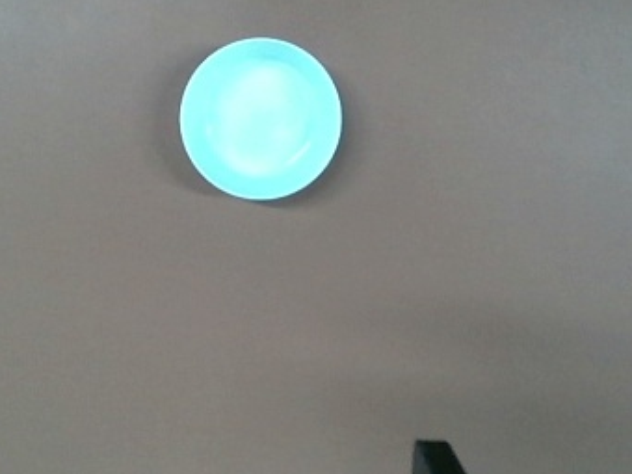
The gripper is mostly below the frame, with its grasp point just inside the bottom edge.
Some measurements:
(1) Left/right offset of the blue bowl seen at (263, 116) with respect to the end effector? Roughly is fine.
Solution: right by 2 centimetres
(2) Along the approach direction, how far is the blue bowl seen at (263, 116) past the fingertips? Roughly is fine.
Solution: ~42 centimetres
